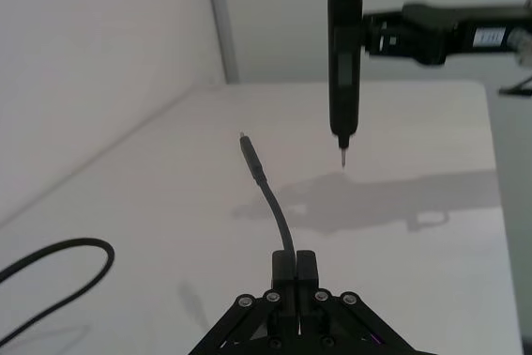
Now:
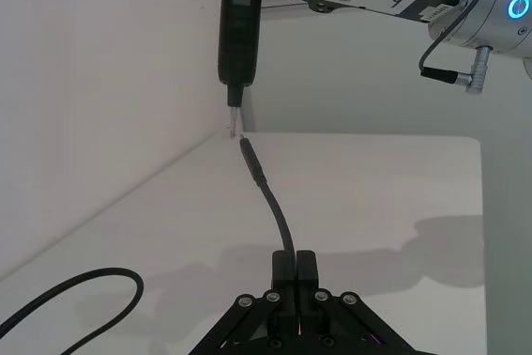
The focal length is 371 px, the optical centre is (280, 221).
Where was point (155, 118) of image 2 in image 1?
[128, 66]
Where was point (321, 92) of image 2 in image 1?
[309, 37]
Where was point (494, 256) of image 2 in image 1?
hidden
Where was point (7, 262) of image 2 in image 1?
out of view
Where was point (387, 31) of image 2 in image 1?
out of view
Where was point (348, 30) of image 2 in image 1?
out of view
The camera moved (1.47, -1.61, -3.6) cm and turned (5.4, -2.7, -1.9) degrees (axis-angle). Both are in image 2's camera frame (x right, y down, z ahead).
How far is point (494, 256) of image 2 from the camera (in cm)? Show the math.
In image 1: hidden, so can't triangulate
Estimated depth: about 85.5 cm
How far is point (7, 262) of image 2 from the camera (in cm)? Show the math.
In image 1: out of view, so can't triangulate
Estimated depth: about 45.6 cm
